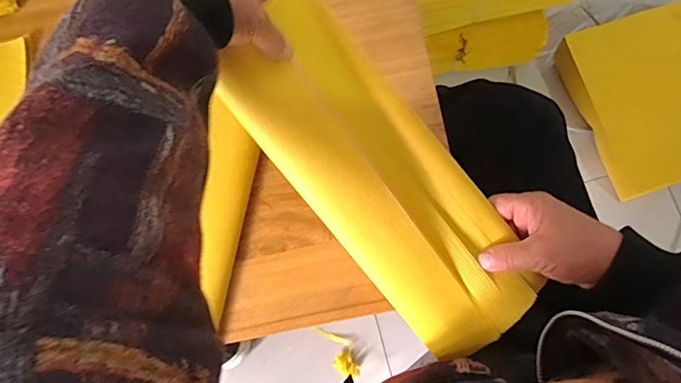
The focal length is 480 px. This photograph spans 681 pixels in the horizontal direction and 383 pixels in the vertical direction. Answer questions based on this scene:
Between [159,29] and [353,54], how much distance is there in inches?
7.23

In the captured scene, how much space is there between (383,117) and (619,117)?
2.065 feet

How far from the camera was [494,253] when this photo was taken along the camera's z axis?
38.0cm

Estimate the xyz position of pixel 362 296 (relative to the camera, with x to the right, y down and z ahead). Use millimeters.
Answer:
(21, 91, 418)

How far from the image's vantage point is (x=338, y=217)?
37.8 centimetres

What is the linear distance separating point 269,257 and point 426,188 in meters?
0.153

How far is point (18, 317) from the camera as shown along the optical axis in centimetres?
16.9

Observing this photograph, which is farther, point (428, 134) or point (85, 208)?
point (428, 134)

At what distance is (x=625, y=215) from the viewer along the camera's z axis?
83.6 cm

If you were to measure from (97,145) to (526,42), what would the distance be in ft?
2.528

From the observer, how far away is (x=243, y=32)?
0.314 metres

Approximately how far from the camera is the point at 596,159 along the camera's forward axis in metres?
0.864

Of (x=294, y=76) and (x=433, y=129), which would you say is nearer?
(x=294, y=76)

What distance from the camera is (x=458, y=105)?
1.647 ft

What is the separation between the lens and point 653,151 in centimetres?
79.9

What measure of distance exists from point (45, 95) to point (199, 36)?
0.083 m

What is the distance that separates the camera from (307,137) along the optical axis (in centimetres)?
37.0

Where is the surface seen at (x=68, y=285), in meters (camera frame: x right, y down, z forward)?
(-0.095, 0.033, 0.178)

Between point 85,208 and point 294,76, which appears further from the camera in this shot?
point 294,76

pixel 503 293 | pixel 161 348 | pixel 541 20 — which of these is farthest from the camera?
pixel 541 20

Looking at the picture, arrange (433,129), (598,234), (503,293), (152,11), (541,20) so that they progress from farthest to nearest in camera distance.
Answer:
(541,20), (433,129), (503,293), (598,234), (152,11)

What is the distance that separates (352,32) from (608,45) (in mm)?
585

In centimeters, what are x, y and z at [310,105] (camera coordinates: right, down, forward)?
(-2.2, -6.7, 37.5)
